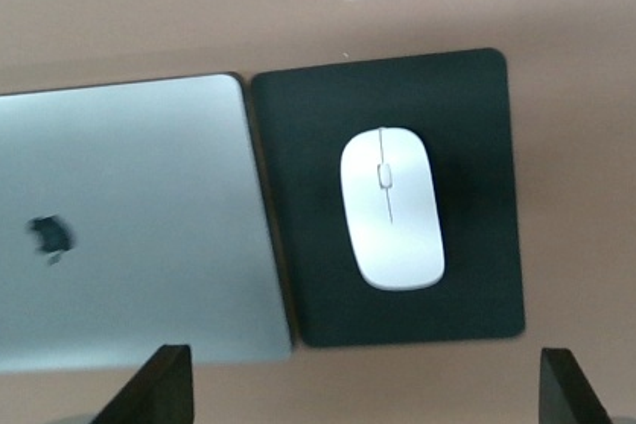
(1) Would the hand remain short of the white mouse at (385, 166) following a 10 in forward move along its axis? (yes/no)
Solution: no
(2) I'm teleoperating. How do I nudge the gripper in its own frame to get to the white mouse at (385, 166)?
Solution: left 0.1 in / up 1.1 in / forward 8.3 in
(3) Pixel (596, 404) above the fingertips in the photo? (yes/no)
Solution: no
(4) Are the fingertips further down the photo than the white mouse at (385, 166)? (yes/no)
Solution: yes
